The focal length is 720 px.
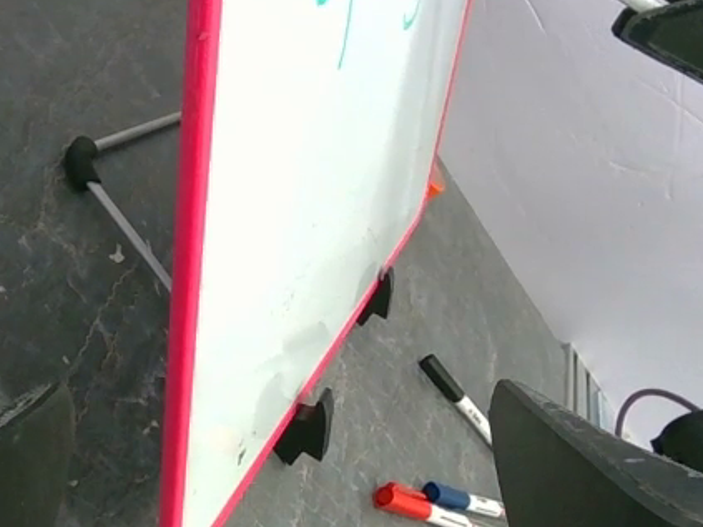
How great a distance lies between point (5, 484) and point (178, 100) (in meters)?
0.33

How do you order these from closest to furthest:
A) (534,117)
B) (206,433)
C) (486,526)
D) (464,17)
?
1. (206,433)
2. (486,526)
3. (464,17)
4. (534,117)

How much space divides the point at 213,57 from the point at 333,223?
5.96 inches

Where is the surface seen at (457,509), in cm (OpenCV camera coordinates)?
(6.4, 14.9, 43.4)

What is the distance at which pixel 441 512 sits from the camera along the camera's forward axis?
1.311ft

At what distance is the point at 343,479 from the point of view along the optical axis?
354 millimetres

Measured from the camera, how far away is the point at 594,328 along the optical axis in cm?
90.7

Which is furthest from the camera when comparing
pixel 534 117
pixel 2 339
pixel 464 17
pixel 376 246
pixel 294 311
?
pixel 534 117

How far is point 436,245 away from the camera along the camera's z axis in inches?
26.58

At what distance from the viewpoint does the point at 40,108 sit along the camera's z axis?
0.30 m

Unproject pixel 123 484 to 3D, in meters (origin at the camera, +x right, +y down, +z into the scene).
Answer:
(-0.079, 0.077, 0.239)

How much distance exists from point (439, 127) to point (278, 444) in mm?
301

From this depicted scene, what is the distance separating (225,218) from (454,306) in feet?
1.54

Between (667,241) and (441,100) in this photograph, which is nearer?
(441,100)

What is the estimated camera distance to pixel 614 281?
88.3 cm

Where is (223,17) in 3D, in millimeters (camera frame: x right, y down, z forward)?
(-26, -50, 149)

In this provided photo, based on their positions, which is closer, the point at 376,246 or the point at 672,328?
the point at 376,246

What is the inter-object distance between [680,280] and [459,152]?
0.968 feet

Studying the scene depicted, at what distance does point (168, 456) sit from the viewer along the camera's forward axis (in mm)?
187

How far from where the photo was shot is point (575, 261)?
88.5 cm

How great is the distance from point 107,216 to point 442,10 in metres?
0.23

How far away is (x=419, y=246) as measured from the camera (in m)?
0.63

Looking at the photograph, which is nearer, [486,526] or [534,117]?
[486,526]
